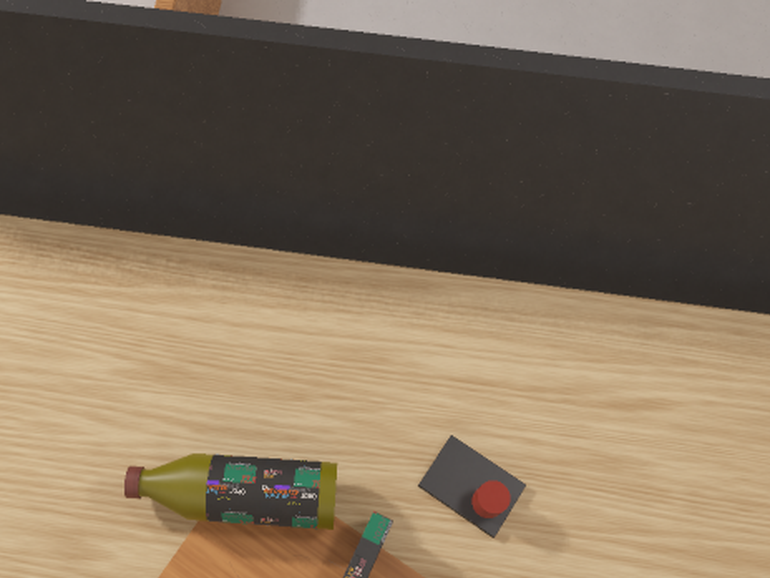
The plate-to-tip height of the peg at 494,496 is 34 mm.
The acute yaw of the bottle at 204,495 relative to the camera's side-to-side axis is 2 deg.
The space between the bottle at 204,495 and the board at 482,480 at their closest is 80 mm.
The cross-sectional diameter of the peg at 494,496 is 30 mm.
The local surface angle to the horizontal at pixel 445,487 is 0 deg.
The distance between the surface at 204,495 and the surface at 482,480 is 269 mm.
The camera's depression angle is 67 deg.
